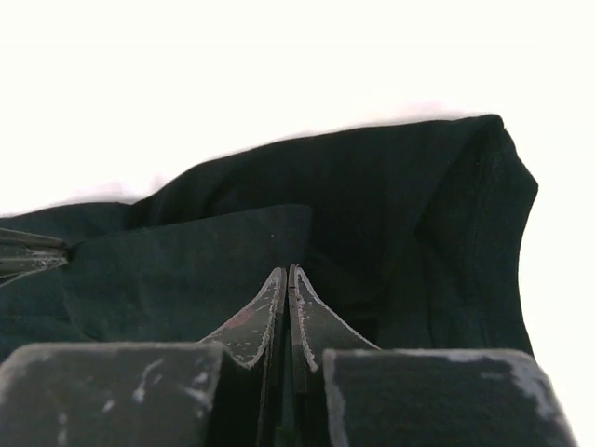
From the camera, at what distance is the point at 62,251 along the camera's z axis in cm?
23.5

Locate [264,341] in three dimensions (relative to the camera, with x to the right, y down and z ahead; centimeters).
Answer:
(-0.7, 2.5, 7.9)

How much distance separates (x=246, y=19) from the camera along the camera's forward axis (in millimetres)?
233

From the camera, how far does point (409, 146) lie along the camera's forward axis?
18.9 centimetres

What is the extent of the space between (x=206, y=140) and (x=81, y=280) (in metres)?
0.133

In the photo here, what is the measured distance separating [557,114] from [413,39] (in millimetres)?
79

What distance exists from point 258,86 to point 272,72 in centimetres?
1.3

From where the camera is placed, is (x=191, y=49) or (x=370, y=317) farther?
(x=191, y=49)

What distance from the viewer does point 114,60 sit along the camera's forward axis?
291mm

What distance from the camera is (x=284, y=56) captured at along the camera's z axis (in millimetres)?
226

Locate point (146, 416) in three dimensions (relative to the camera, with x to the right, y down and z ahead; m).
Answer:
(-0.013, 0.016, 0.030)

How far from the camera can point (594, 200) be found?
16.8 centimetres

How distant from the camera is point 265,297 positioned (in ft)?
0.358

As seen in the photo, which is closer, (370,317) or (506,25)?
(506,25)

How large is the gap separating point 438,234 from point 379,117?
7.3 cm

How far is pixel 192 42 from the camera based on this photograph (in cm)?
25.4

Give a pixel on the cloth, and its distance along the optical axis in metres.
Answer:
(391, 186), 0.194 metres
